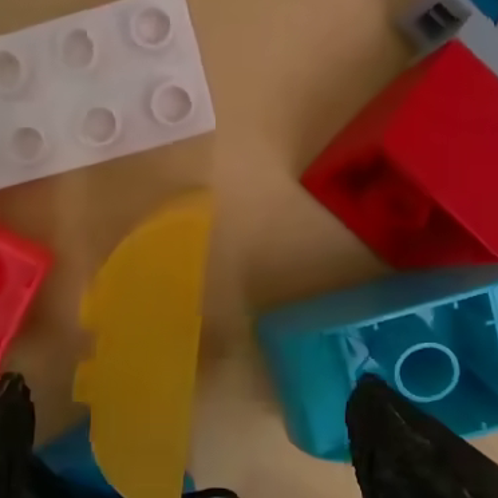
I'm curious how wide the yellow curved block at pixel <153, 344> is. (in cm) Roughly 2.1cm.
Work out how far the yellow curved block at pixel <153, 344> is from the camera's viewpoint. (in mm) Somewhere near 102mm.
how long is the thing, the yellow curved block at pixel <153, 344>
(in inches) Somewhere around 2.3in.
